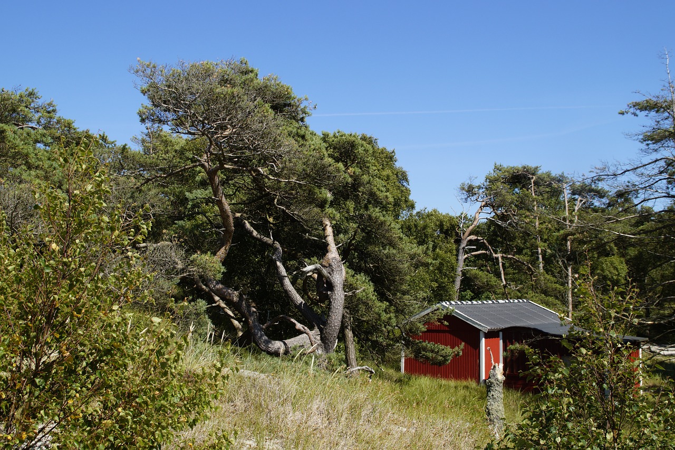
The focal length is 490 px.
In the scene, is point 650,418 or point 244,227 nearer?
point 650,418

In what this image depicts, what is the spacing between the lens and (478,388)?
15469 millimetres

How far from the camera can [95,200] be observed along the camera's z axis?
2.66 m

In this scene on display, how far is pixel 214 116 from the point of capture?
35.0 ft

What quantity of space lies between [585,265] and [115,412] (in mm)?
3676

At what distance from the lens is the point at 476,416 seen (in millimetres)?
9047

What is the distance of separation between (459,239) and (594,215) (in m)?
17.2

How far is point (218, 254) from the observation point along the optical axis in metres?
12.8

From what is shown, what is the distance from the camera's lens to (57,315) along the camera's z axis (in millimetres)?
2557

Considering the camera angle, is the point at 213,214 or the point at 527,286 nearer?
the point at 213,214

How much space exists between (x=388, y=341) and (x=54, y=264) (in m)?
12.2

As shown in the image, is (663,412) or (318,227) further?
(318,227)

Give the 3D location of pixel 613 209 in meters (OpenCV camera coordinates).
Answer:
(7.37, -0.42, 13.06)

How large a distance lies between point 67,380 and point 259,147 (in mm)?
9143

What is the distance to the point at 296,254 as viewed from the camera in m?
14.9

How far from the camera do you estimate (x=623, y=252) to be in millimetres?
14305

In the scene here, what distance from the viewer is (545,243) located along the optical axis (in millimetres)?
28266

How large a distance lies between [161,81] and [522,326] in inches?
573

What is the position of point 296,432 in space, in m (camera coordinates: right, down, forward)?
(-0.42, 2.12, 5.00)

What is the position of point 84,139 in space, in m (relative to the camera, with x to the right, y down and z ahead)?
(-1.44, -0.49, 2.79)

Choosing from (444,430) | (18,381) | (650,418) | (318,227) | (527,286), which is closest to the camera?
(18,381)

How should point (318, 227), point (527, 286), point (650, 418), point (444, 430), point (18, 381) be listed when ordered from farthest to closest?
point (527, 286)
point (318, 227)
point (444, 430)
point (650, 418)
point (18, 381)

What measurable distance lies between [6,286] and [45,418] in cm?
69
